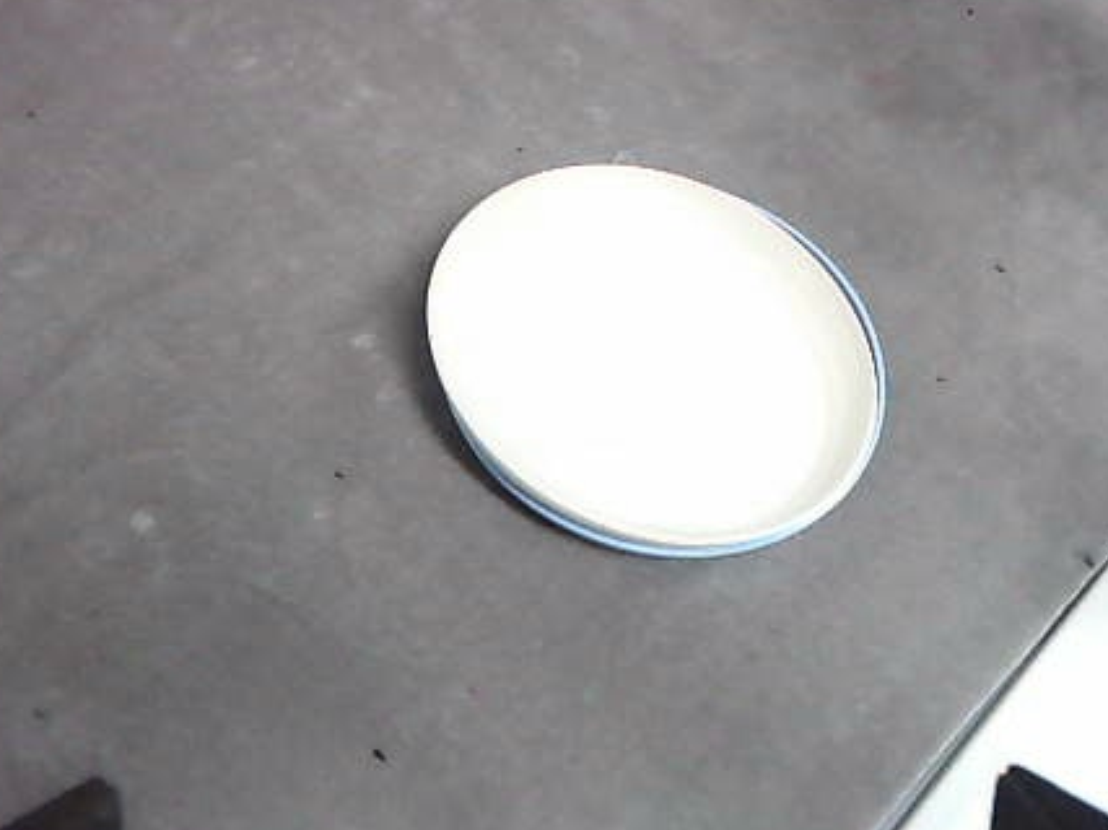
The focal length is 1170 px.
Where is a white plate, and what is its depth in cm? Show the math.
Position in the image: (660, 367)
Opposite edges: (439, 256), (861, 467)
Apparent size = sqrt((861 - 439)^2 + (467 - 256)^2) = 472 px
Physical size ≈ 20.2 cm
Depth = focal length * physical size / apparent size = 1170 * 20.2 / 472 = 50.1 cm
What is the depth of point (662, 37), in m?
0.64
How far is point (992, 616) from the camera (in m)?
0.51
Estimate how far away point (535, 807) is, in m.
0.44
